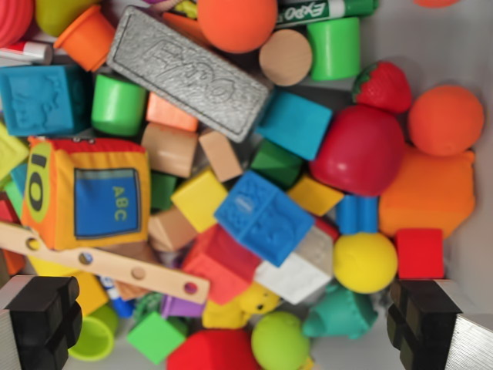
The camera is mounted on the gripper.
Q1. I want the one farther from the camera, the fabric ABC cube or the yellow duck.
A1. The yellow duck

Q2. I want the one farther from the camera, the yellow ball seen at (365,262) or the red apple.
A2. The yellow ball

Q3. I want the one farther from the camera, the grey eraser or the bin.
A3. The bin

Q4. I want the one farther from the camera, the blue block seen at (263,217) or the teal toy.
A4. The teal toy

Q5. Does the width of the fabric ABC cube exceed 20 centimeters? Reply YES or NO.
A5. NO

